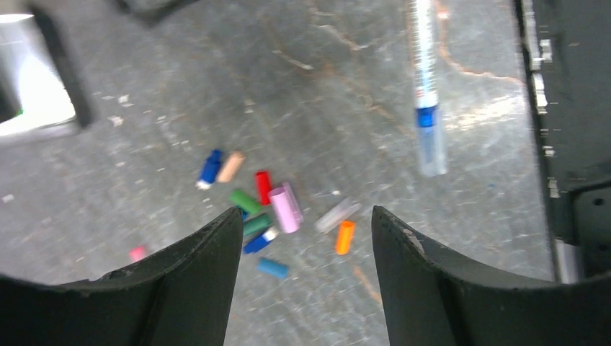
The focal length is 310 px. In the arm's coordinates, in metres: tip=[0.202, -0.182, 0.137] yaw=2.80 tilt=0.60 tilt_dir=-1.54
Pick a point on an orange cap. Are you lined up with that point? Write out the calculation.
Orange cap: pixel (346, 226)
Where the gripper would land if lowered straight down: (344, 148)
Gap right in the image ~ 0.006 m
Gap up in the image ~ -0.070 m
Image right, in the arm's axes = (cos(yaw), sin(yaw)) = (cos(2.80), sin(2.80)) = (-0.942, 0.335)
Image up, in the arm's axes = (-sin(yaw), cos(yaw)) = (-0.335, -0.942)
Move = gap right * image right + gap up * image up = 0.006 * (-0.942, 0.335) + (-0.070) * (-0.335, -0.942) = (0.018, 0.068) m
Goal = tip + move = (0.202, -0.182) + (0.018, 0.068) = (0.220, -0.114) m
Length of the move = sqrt(0.018**2 + 0.068**2) = 0.070 m
Lined up (within 0.02 m)? 0.070 >= 0.02, so no
